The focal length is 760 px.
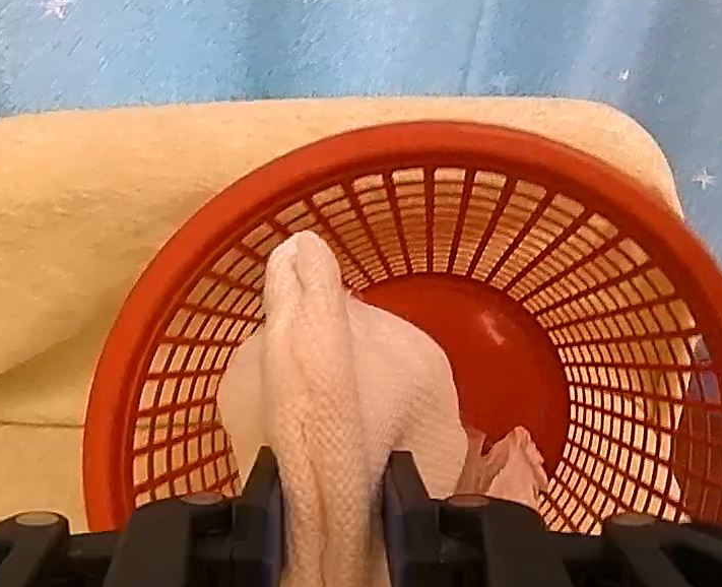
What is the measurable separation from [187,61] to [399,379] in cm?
33.5

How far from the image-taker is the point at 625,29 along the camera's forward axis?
49.4cm

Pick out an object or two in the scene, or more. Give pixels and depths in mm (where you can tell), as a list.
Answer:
- white knitted cloth (324, 389): 134 mm
- orange mesh basket (664, 287)

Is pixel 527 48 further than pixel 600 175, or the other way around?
pixel 527 48

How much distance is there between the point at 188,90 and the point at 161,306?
0.899 feet

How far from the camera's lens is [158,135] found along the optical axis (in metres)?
0.312

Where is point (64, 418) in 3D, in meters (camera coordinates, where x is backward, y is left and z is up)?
(-0.397, 0.165, -0.070)

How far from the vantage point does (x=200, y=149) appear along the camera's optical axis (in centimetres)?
31.7

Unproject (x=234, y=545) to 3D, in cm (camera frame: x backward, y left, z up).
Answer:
(-10.2, 1.8, -3.5)

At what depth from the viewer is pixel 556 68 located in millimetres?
514

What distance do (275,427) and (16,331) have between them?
0.247 m

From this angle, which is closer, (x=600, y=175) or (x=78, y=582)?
(x=78, y=582)

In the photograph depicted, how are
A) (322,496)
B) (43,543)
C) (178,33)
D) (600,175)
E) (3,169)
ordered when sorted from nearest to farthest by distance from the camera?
(43,543)
(322,496)
(600,175)
(3,169)
(178,33)

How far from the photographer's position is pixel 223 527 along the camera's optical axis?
0.347ft

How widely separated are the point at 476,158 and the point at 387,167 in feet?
0.078

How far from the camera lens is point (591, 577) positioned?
9.0 centimetres

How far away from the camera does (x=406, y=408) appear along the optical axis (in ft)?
0.496

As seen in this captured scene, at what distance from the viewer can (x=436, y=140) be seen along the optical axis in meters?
0.195
